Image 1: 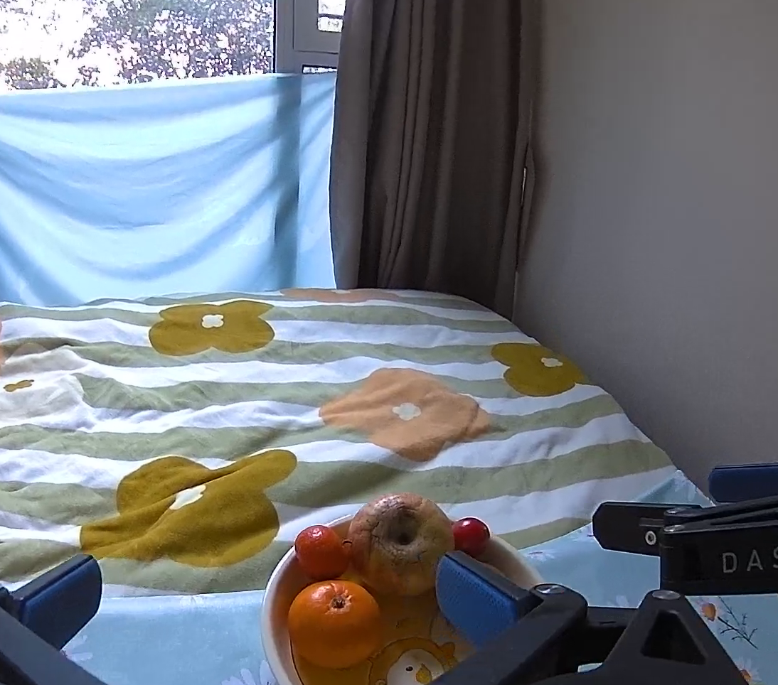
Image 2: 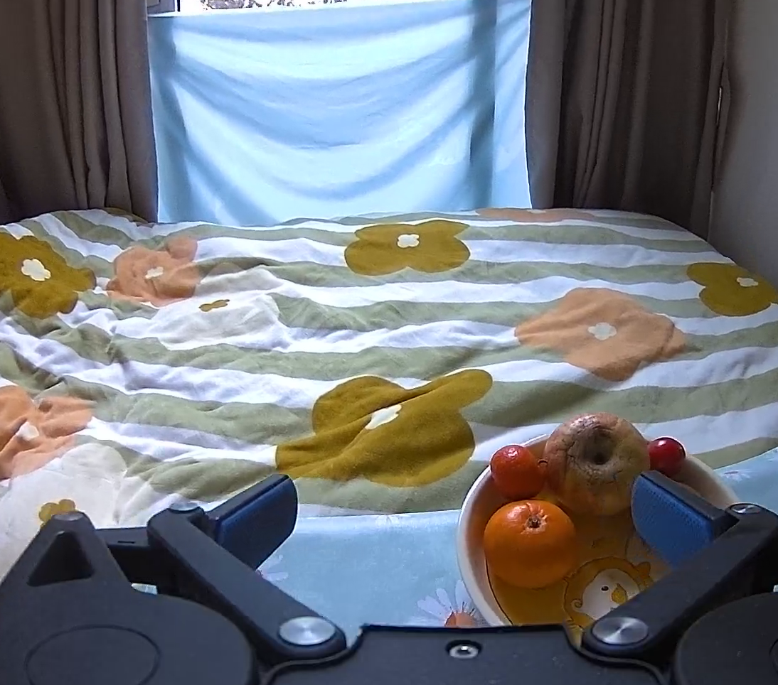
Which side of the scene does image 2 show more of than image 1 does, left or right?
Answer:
Left.
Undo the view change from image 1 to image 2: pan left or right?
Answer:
Right.
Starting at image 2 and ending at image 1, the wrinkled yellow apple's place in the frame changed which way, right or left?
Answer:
Left.
